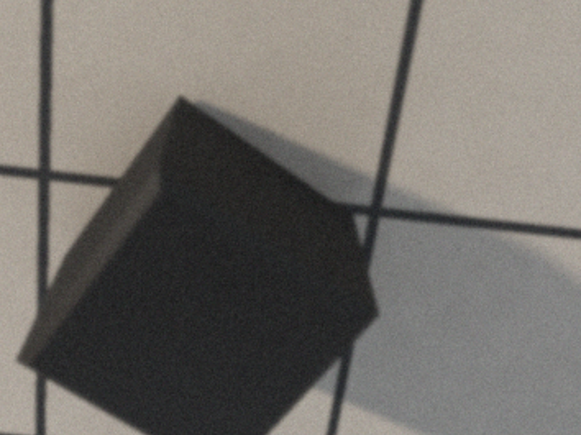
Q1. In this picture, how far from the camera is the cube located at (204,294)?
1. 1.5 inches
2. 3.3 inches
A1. 2. 3.3 inches

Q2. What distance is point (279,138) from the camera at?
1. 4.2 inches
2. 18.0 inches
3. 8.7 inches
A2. 1. 4.2 inches

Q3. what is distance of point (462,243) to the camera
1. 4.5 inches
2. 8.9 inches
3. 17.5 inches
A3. 1. 4.5 inches

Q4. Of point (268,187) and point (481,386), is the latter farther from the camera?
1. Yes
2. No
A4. 1. Yes

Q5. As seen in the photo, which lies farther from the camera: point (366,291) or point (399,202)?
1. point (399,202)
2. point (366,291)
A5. 1. point (399,202)

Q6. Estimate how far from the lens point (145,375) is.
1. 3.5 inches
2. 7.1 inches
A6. 1. 3.5 inches

